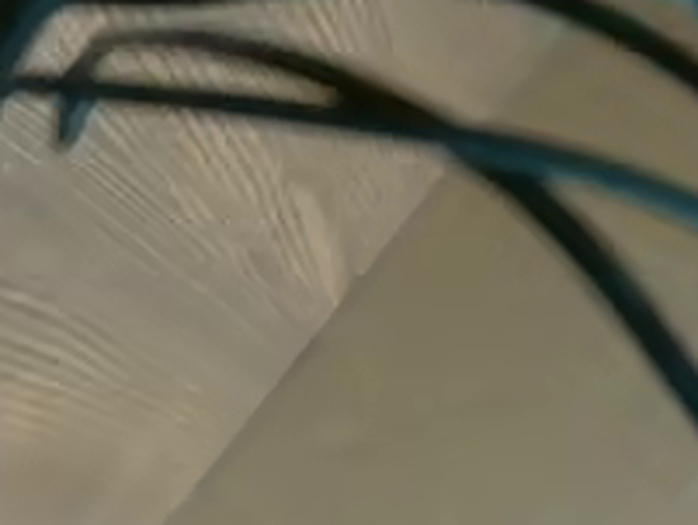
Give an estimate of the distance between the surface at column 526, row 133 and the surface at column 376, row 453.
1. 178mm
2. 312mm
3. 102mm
2. 312mm
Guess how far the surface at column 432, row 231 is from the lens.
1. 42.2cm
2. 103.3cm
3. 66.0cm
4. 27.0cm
2. 103.3cm
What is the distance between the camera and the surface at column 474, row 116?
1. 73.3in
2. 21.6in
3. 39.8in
3. 39.8in
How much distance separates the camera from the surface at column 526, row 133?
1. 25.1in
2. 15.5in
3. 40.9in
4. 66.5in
3. 40.9in
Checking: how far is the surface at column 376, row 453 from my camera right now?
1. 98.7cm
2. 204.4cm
1. 98.7cm
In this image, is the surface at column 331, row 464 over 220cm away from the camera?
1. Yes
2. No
2. No
